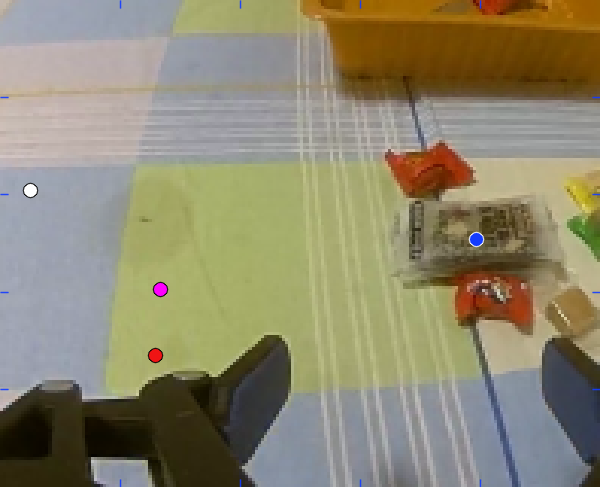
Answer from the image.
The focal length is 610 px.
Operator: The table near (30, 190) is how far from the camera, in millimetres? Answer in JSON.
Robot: {"value_mm": 341}
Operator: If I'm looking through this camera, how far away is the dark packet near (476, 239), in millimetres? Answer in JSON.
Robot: {"value_mm": 290}
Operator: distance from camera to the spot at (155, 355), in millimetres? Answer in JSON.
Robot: {"value_mm": 274}
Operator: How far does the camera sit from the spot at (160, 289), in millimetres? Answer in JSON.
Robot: {"value_mm": 298}
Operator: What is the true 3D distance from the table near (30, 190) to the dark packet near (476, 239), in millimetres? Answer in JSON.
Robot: {"value_mm": 258}
